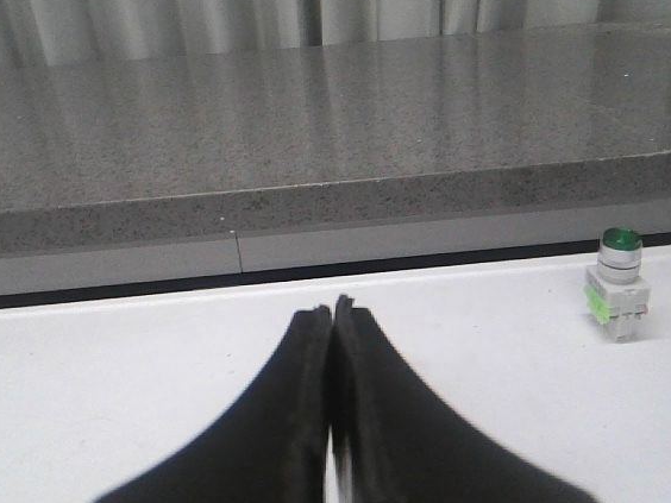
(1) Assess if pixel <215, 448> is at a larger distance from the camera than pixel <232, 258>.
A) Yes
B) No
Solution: B
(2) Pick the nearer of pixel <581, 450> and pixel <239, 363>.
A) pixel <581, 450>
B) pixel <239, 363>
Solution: A
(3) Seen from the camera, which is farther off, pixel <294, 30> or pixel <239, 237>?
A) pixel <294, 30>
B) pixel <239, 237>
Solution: A
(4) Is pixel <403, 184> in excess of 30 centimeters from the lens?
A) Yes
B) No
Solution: A
